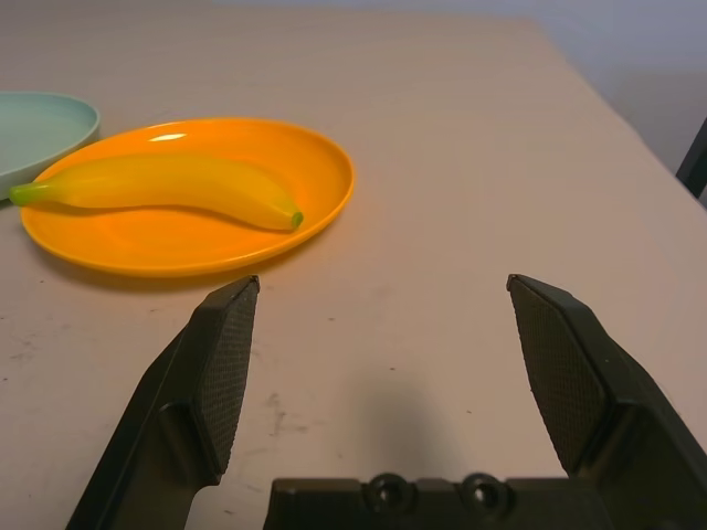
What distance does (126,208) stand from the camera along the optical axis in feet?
0.92

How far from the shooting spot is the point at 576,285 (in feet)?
0.77

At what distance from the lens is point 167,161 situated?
0.28 m

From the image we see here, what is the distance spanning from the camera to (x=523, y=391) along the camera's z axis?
18.6cm

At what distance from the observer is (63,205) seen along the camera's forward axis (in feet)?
0.88

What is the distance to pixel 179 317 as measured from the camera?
0.22 metres

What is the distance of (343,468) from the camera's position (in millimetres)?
156
